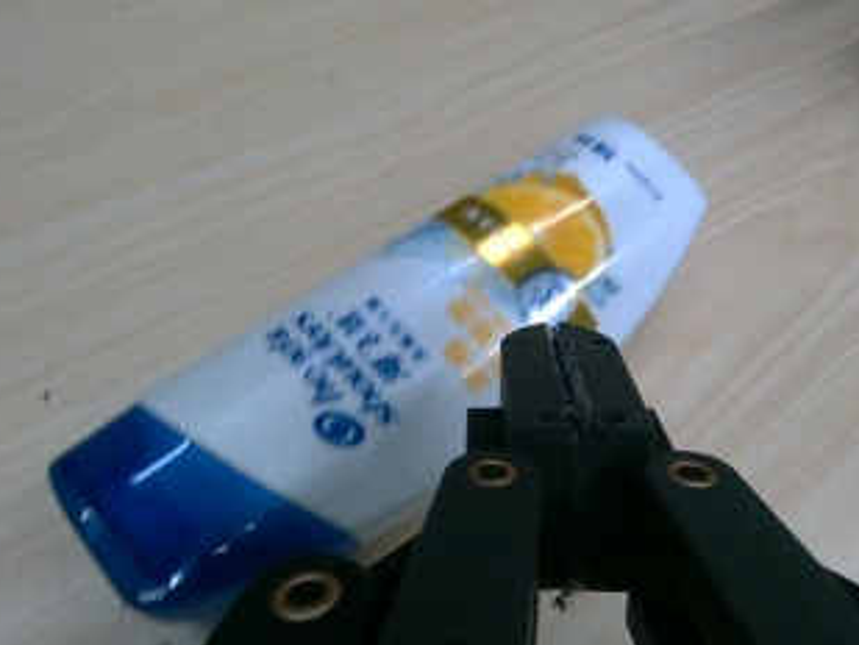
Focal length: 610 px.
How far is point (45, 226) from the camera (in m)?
0.179
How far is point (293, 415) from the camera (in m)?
0.124
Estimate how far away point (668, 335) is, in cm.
18.4
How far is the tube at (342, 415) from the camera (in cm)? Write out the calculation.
Real span ≈ 16.8 cm
Edges: (100, 565), (703, 192)
Span in pixels = √((703 - 100)² + (565 - 192)²) = 709 px
Depth = focal length × real span / span in pixels = 610 × 16.8 / 709 = 14.5 cm
